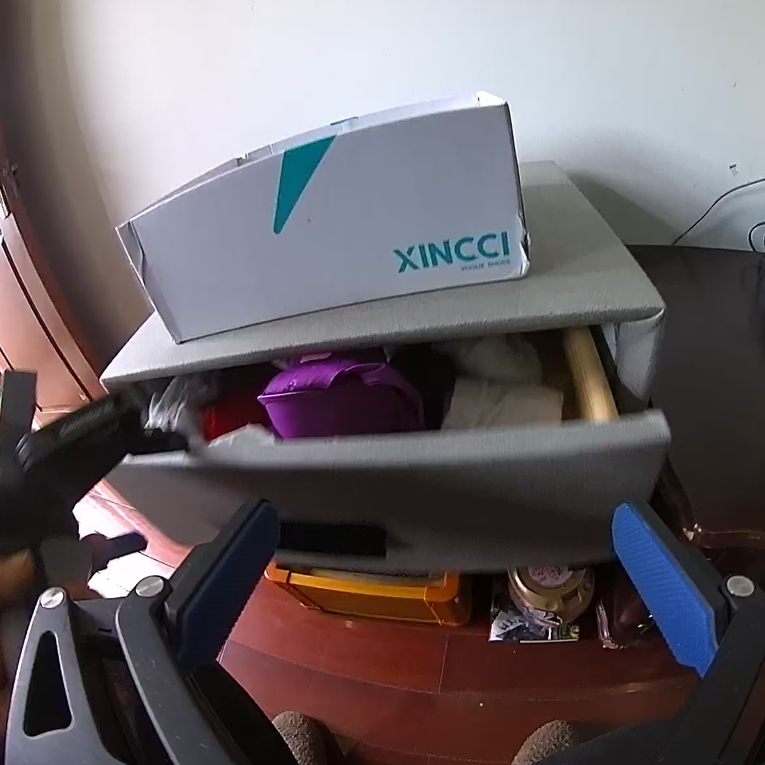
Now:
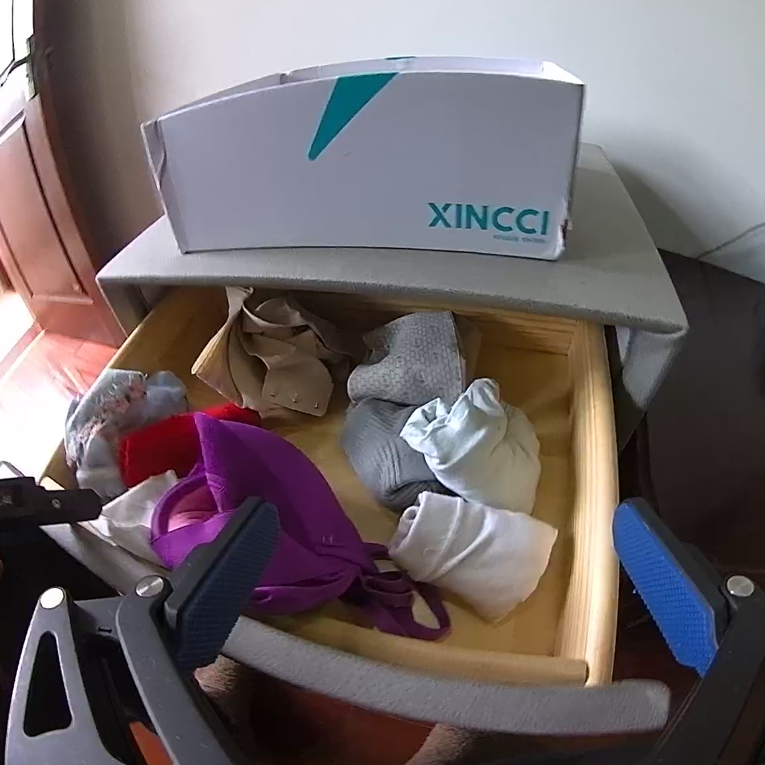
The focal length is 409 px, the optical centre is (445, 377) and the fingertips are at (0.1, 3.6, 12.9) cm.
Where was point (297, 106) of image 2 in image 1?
[254, 185]
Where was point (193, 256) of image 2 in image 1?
[187, 344]
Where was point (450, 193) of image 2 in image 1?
[411, 236]
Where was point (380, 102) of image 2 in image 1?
[327, 166]
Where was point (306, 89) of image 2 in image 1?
[260, 168]
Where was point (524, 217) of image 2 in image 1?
[484, 243]
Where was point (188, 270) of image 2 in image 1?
[185, 358]
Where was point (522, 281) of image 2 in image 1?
[497, 303]
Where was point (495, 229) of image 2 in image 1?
[460, 260]
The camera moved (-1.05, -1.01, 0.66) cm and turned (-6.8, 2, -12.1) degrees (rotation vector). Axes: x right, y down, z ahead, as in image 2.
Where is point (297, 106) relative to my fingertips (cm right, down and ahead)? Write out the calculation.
Same point in image 1: (254, 185)
Lens distortion: too large to triangulate
Depth by eye ≈ 18.0 cm
Right of the camera ≈ -8.2 cm
Down from the camera ≈ -15.1 cm
From the fingertips = (right, down, depth) − fingertips = (-8.2, -15.1, 18.0) − (0.1, 3.6, 12.9) = (-8.3, -18.7, 5.1) cm
Between the fingers? no
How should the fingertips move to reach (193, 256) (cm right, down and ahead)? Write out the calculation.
Same point in image 1: (187, 344)
Lens distortion: too large to triangulate
Depth by eye ≈ 26.2 cm
Right of the camera ≈ -19.5 cm
Down from the camera ≈ -9.3 cm
From the fingertips = (right, down, depth) − fingertips = (-19.5, -9.3, 26.2) − (0.1, 3.6, 12.9) = (-19.6, -12.9, 13.3) cm
Between the fingers? no
